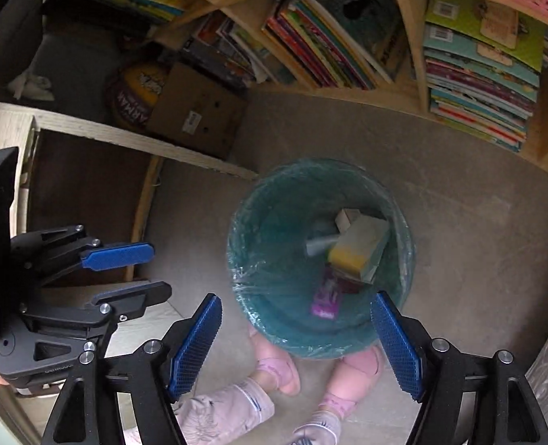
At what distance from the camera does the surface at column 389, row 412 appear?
Depth: 0.412 m.
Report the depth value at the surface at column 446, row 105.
Looks like 0.349 m.
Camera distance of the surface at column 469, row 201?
Maybe 0.384 m.
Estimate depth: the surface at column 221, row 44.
0.502 m.
